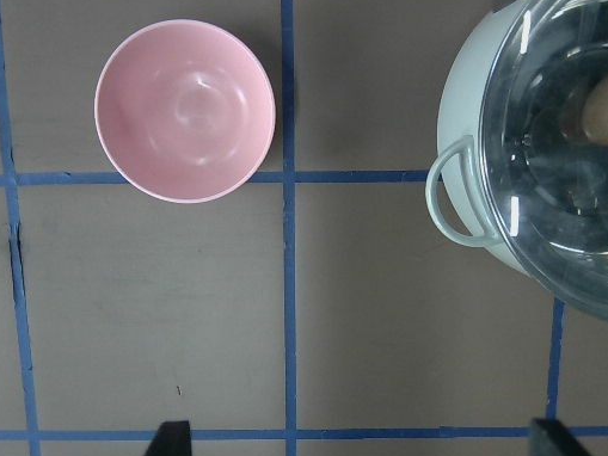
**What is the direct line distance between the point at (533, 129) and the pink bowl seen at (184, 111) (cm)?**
I'd say 27.9 centimeters.

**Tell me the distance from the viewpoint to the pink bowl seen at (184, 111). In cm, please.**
Its depth is about 46.0 centimeters.

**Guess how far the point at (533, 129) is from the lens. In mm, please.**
The depth is 422 millimeters.

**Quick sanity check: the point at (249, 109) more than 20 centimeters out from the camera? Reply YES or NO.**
YES.

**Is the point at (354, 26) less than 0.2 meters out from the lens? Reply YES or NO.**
NO.

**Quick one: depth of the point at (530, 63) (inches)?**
The camera is 15.5 inches from the point at (530, 63).

